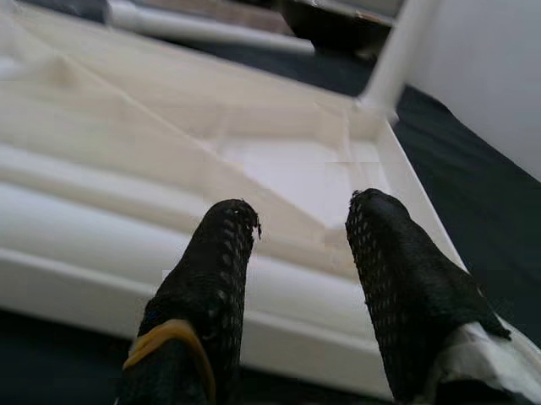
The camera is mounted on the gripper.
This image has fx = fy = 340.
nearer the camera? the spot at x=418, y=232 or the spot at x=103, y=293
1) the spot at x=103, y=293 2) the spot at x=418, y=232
2)
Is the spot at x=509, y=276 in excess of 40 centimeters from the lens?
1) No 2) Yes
1)
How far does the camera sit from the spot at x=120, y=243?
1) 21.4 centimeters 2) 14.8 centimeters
2)
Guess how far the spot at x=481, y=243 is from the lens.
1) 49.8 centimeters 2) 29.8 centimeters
2)
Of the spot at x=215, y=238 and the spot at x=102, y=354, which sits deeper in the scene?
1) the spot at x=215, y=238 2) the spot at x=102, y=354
2)
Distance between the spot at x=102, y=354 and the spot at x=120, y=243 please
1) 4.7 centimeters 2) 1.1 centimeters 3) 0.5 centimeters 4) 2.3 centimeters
1)
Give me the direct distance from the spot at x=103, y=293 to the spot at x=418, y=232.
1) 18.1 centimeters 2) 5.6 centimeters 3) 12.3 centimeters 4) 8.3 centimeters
3)
